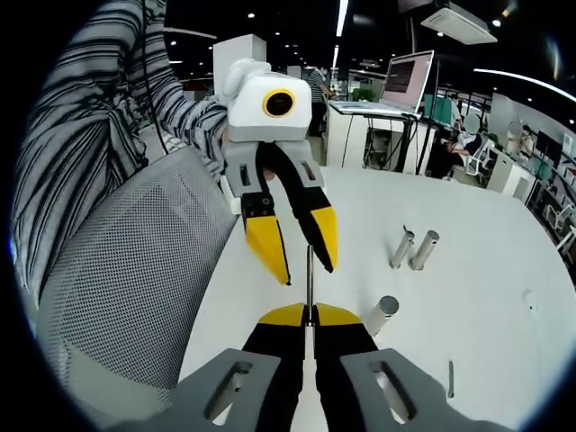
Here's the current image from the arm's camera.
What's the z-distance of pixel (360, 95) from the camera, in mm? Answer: 3082
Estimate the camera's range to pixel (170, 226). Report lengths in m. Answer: 0.221
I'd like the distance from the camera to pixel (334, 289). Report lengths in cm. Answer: 22.4
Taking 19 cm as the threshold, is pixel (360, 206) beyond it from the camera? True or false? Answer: true
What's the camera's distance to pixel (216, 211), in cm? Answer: 30.0
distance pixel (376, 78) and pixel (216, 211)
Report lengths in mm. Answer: 5011
